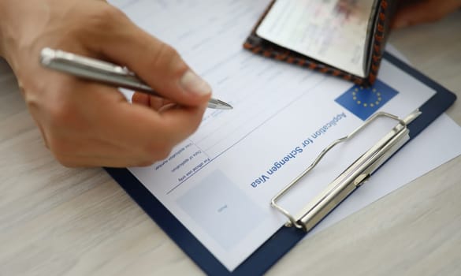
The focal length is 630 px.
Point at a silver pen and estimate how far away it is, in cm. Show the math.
Position in the image: (103, 73)
Edge pixels: (40, 54), (231, 108)
Size in the image = √((231 - 40)² + (108 - 54)²) = 198 px
Actual size ≈ 13.0 cm
Depth = focal length · actual size / size in the image = 630 · 13.0 / 198 = 41.4 cm
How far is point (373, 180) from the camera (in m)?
0.511
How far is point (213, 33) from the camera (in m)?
0.606
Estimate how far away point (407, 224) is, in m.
0.490
